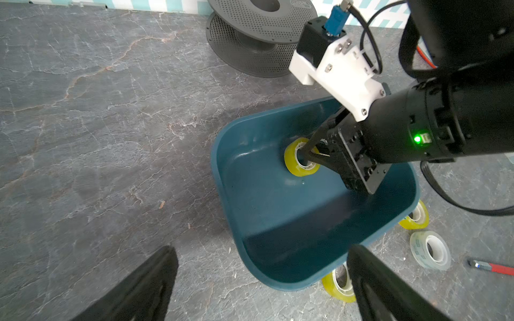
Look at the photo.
In a top-to-bottom list of what's in the photo, would the grey spool at (x=261, y=59) be placed after the tape roll at (x=429, y=248)?
A: yes B: no

B

If x runs from the photo's left edge rightward, is the tape roll at (x=429, y=248)'s x minus the grey spool at (x=261, y=59)'s x positive?
A: no B: yes

B

In the camera's image, would moving the grey spool at (x=261, y=59) straight to the right head it toward the tape roll at (x=429, y=248)?
A: no B: yes

B

Does a band rising from the image's bottom edge touch the yellow roll at (x=415, y=223) before it touches the grey spool at (x=261, y=59)?
A: yes B: no

A

